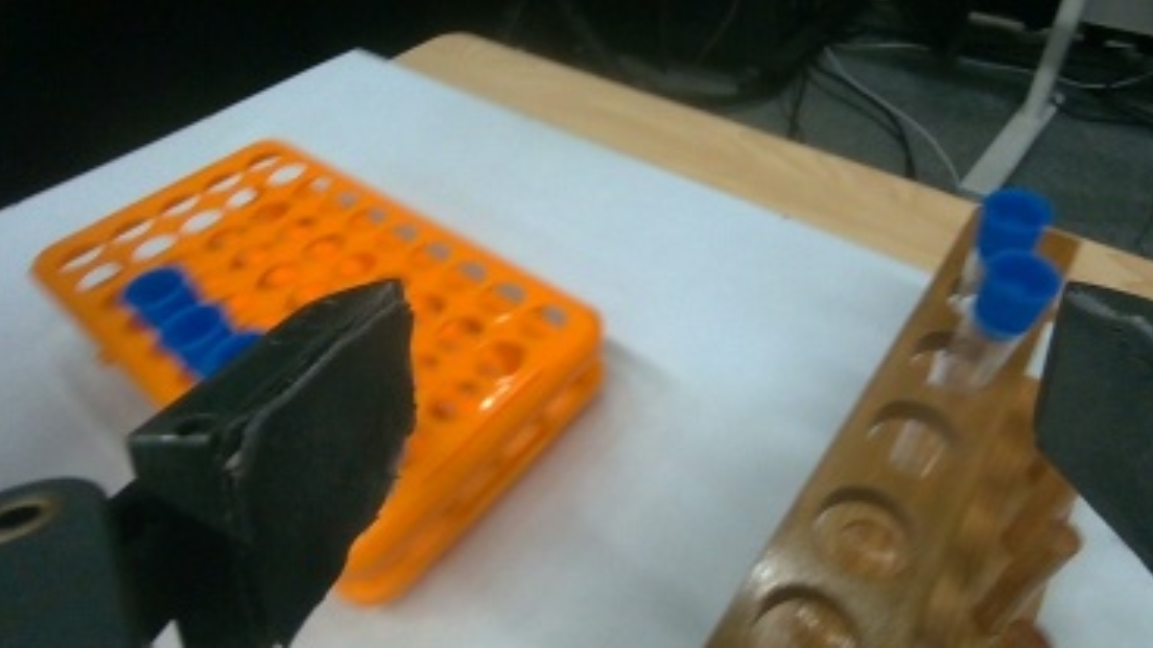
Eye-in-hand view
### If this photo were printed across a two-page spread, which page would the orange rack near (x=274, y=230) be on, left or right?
left

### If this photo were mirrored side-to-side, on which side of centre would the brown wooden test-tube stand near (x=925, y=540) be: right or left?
left

